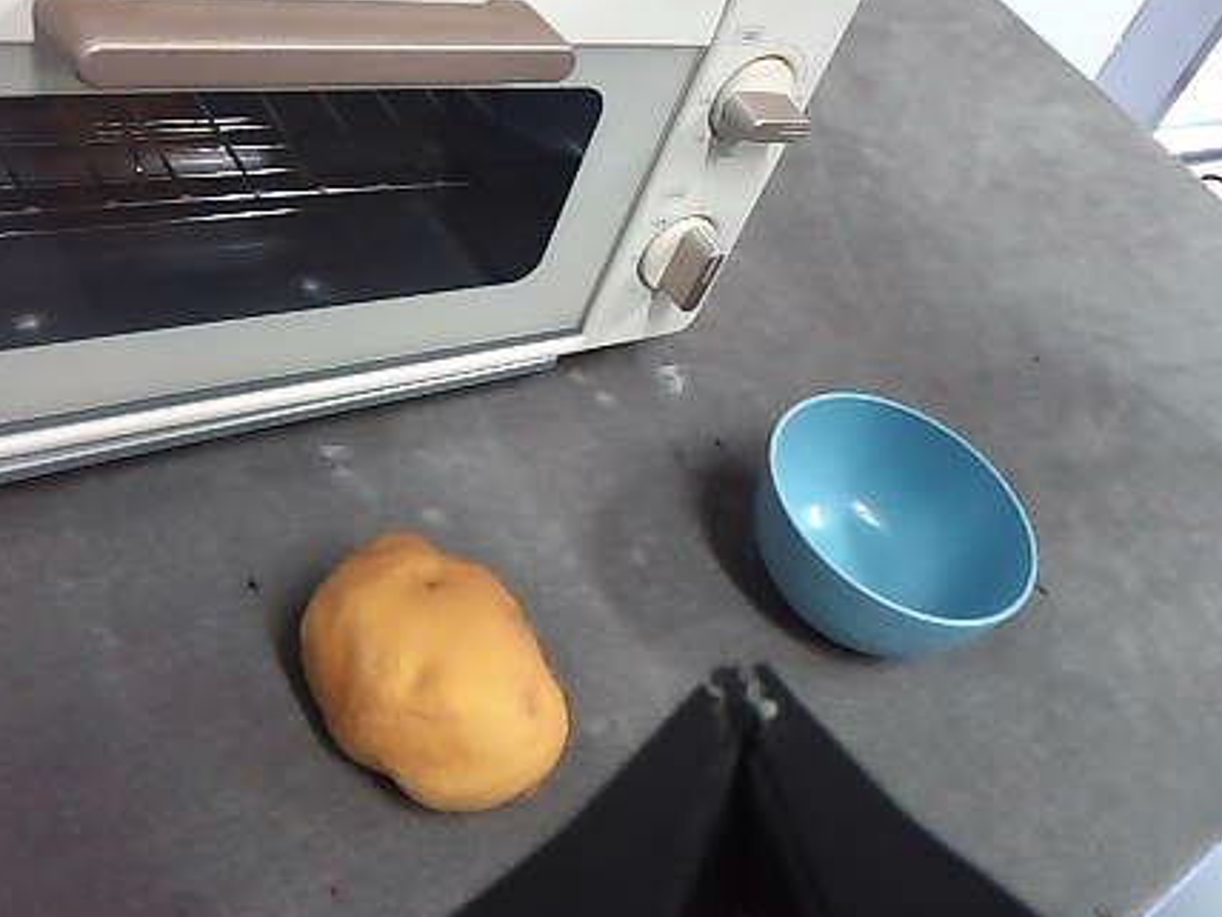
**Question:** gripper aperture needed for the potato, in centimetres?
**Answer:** 7

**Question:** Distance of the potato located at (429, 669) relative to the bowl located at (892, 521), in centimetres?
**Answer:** 25

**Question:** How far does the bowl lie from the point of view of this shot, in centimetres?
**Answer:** 57

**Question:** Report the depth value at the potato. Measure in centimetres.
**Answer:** 38

